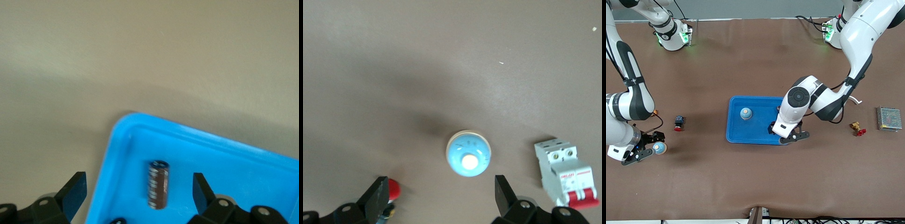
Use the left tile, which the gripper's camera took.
Input: Between the tray at column 233, row 173 and the brown electrolytic capacitor at column 158, row 184, what's the distance? In cm, please.
Output: 12.1
Input: Estimate the brown electrolytic capacitor at column 158, row 184's real width, not how big it looks in the image. In cm, please.
Output: 2.8
Input: Work out how long the brown electrolytic capacitor at column 158, row 184 is. In cm, please.
Output: 6.8
